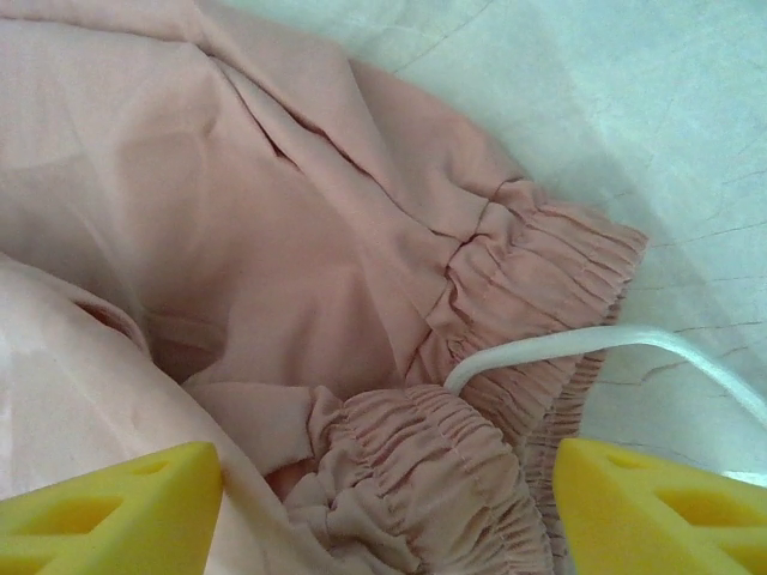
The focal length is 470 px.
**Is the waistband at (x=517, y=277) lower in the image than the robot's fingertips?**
No.

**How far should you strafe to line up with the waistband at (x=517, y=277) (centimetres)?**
3.5 centimetres to the right.

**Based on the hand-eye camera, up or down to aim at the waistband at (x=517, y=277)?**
Up.

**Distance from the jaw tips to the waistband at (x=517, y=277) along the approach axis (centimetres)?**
About 4.4 centimetres.

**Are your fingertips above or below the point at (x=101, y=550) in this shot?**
Above.

